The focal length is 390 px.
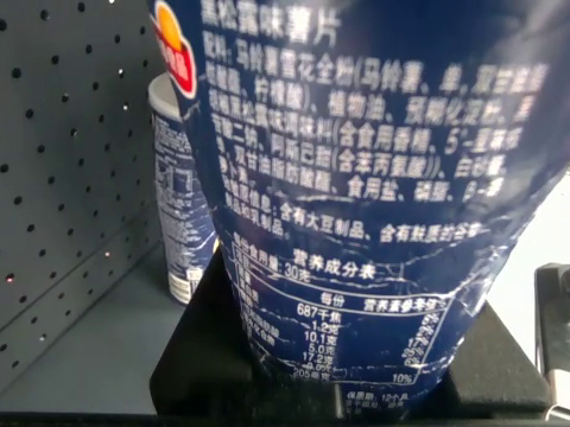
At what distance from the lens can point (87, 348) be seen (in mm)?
318

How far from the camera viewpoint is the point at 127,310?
34.8cm

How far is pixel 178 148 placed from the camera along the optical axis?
23.3 centimetres

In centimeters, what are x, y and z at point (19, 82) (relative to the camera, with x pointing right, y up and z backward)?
(-14.2, 7.0, -21.0)

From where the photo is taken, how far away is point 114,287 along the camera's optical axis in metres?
0.363

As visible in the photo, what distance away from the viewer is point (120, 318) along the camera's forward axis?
13.45 inches

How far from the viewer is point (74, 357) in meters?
0.311

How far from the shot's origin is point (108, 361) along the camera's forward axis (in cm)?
31.3

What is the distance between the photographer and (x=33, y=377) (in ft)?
0.971

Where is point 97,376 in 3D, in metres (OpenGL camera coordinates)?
(-0.146, -0.128, -0.303)

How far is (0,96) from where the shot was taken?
204 mm
